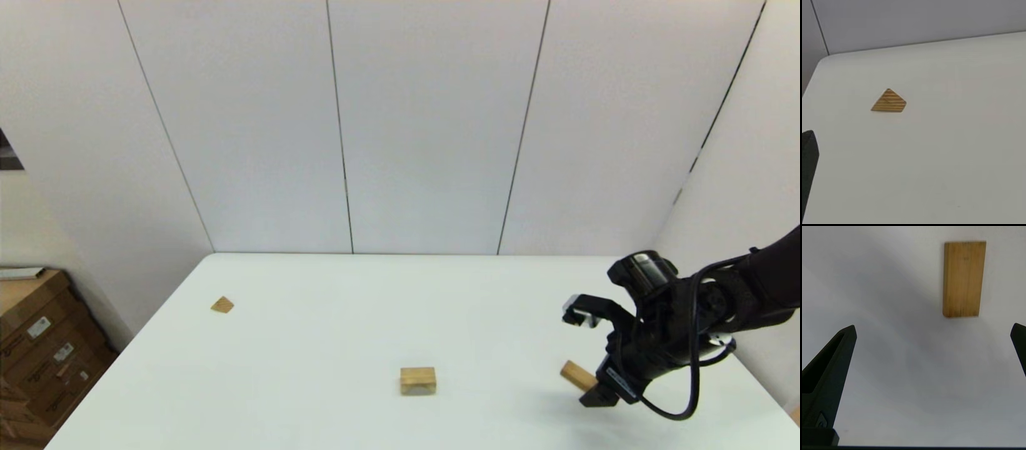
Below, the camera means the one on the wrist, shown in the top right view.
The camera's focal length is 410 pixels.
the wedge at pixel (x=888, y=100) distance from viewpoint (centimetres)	61.0
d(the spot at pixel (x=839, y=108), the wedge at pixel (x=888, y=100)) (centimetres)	7.5
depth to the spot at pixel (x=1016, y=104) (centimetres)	55.6
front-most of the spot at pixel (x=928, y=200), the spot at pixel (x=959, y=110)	spot at pixel (x=928, y=200)
